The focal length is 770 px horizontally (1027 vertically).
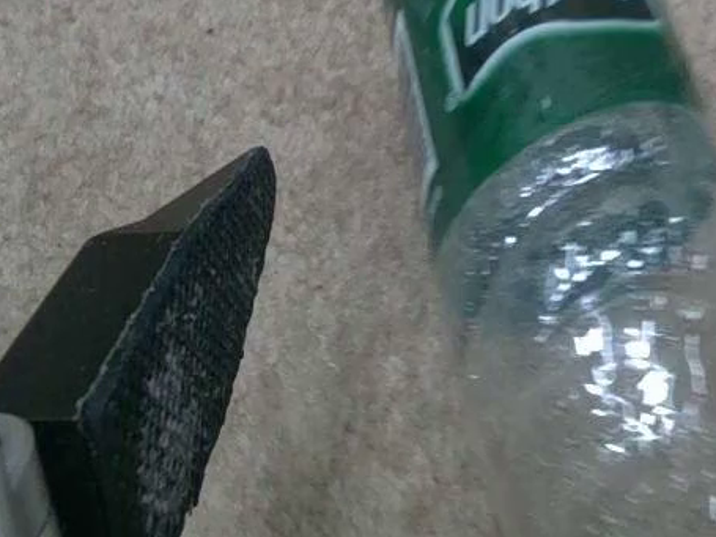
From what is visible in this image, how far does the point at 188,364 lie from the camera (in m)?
0.10

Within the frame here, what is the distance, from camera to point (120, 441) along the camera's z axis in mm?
88

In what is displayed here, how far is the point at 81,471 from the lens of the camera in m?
0.08

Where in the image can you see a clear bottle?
(560, 129)

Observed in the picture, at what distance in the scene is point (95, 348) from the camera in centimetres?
8.9
